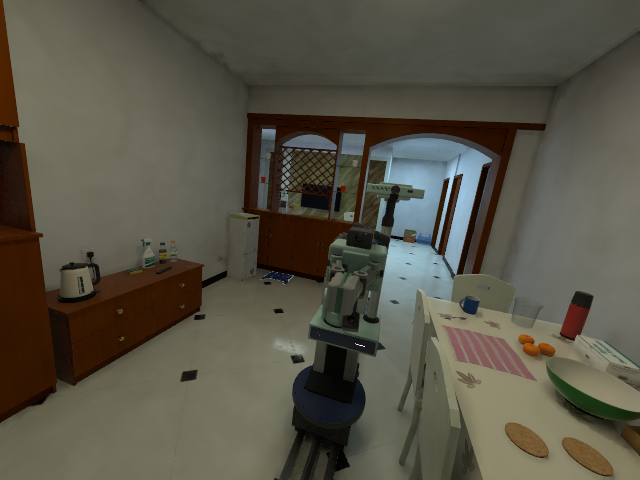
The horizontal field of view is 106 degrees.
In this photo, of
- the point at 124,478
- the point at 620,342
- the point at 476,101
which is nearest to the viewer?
the point at 124,478

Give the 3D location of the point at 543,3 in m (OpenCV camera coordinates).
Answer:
(1.366, -1.445, 1.493)

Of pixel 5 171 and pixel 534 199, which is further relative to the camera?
pixel 534 199

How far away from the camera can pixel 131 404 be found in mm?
1476

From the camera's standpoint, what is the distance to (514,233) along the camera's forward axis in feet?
9.02

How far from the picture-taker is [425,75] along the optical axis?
2516mm

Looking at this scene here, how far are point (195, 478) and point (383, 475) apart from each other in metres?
0.92

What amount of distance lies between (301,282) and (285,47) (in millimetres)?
2793

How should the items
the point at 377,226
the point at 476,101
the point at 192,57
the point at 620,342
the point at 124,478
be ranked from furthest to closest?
the point at 377,226
the point at 476,101
the point at 192,57
the point at 620,342
the point at 124,478

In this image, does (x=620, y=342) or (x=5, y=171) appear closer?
(x=5, y=171)

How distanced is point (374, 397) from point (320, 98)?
3219 mm

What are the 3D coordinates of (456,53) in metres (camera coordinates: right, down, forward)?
(1.167, -1.594, 2.089)

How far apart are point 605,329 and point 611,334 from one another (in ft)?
0.15

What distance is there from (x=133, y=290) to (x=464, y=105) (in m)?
3.58

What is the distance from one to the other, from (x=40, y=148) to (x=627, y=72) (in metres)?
3.84

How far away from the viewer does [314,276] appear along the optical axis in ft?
12.39

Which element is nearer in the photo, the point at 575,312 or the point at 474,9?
the point at 575,312

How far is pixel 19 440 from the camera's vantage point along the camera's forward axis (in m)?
1.22

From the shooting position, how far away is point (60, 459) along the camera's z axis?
116.6 cm

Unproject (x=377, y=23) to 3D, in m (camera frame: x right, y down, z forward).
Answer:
(0.432, -1.626, 1.835)

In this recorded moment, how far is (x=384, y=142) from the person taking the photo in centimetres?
302.8

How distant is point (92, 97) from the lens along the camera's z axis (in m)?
1.71

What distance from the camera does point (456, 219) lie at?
5.46 metres
